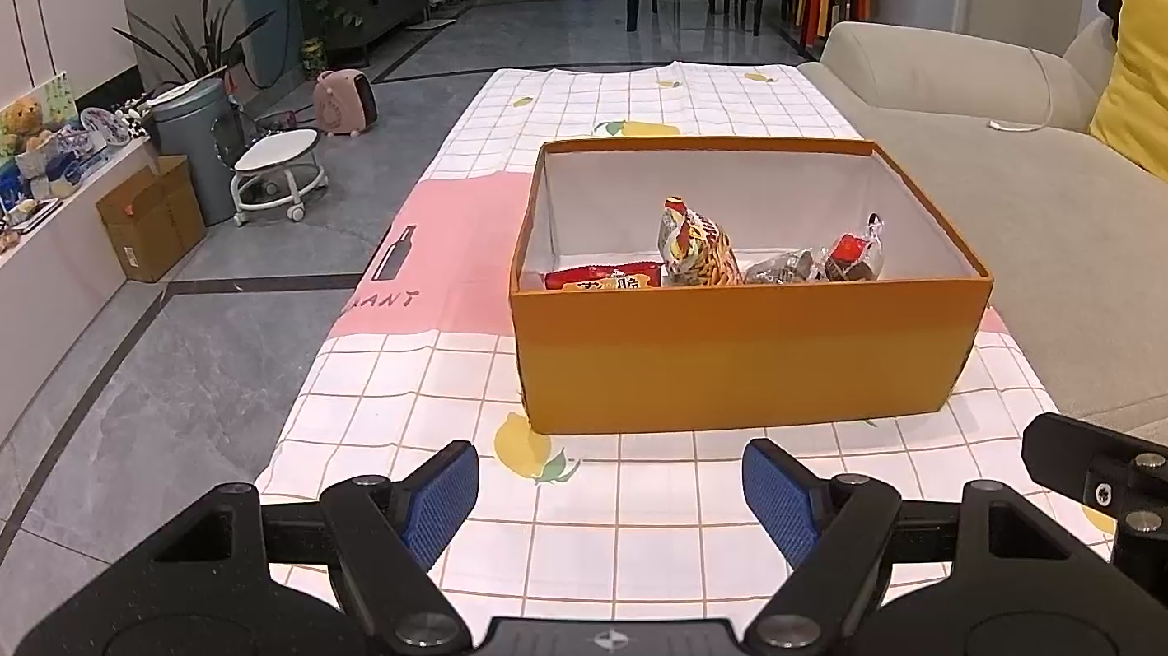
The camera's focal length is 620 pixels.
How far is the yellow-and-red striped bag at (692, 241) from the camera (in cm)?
45.6
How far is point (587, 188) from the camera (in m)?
0.523
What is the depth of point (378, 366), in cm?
45.4
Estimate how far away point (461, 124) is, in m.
0.883
